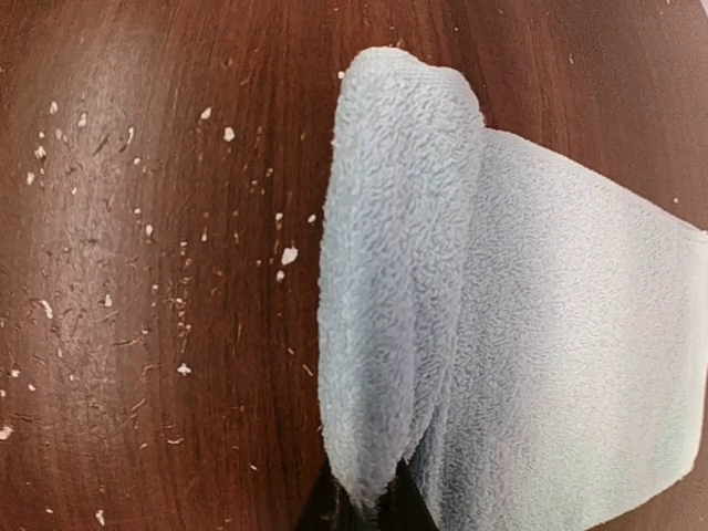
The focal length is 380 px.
### What's the depth of the surface at (x=194, y=16) in this frame (centimeters)? No need to be exact. Spell it out.
Ten centimetres.

### Where along the depth axis is the surface at (x=632, y=388), counting from the camera (centimeters)? No need to be exact. Spell it out.
Fourteen centimetres.

### The surface at (x=184, y=493) — depth (centimeters)? No need to be exact. Spell it out.
Nine centimetres.

